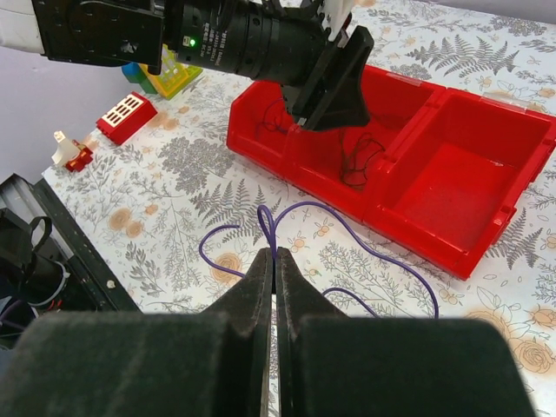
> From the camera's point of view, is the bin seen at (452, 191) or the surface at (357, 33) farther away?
the bin seen at (452, 191)
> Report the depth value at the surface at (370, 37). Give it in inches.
~10.3 in
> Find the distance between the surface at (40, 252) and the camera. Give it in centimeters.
~52.2 cm
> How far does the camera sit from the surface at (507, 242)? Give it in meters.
~0.360 m
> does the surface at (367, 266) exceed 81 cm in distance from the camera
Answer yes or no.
no
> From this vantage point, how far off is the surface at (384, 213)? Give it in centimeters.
~36.6 cm
